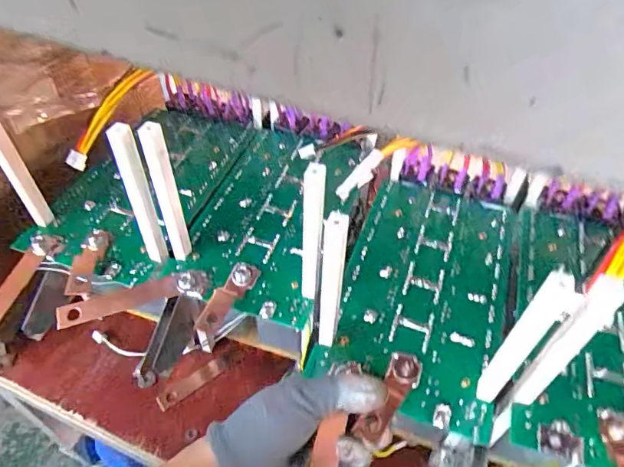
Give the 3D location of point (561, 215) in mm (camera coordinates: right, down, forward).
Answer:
(235, -17, 437)

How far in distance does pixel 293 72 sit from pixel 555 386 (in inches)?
12.95

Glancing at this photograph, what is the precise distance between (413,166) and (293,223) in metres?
0.145

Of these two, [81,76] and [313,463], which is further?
[81,76]

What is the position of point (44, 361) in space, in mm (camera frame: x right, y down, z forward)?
(-296, 142, 513)

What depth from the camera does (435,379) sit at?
1.082ft

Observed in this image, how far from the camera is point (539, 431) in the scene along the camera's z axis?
0.306m

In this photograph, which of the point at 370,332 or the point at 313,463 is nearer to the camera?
the point at 313,463

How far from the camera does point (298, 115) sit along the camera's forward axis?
53.8 cm

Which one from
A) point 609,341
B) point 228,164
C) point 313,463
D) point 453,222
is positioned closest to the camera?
point 313,463

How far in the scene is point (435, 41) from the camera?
7.0 centimetres

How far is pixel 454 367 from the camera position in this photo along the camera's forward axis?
33.5 centimetres

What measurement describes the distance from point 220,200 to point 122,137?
5.63 inches

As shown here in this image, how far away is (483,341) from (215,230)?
244 mm

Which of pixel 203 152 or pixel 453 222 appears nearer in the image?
pixel 453 222

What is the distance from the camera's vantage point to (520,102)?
0.070 metres

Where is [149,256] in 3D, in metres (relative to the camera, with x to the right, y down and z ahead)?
(-0.141, 0.020, 0.402)

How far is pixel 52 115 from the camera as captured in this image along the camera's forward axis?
19.78 inches

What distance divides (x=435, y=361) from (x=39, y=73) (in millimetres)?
464

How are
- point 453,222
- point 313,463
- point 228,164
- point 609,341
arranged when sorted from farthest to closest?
point 228,164
point 453,222
point 609,341
point 313,463

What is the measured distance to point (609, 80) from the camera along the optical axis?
63mm

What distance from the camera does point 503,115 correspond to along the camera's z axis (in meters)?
0.073

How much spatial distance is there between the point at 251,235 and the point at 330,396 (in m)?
0.175
